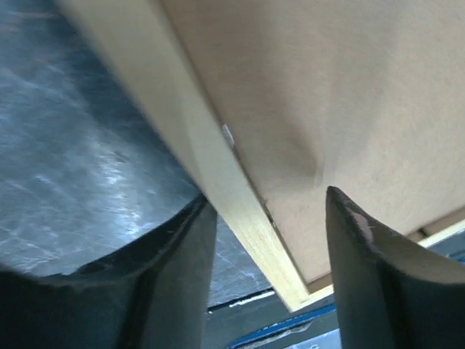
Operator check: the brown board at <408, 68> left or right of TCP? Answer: right
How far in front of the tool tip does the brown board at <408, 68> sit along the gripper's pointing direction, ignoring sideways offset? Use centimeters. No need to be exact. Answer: about 2 centimeters
